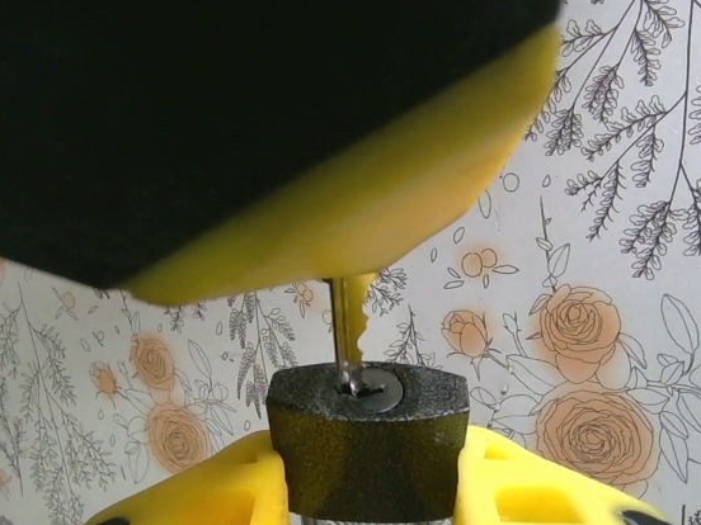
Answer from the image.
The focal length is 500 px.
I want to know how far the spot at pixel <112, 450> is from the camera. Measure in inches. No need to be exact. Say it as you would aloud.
Eleven inches.
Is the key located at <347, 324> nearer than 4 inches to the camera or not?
Yes.
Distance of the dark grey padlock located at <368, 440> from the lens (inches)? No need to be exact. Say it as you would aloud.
Three inches.
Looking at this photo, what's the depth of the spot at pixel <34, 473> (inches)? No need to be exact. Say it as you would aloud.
Twelve inches.
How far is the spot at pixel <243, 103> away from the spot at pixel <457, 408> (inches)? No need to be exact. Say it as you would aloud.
Two inches.
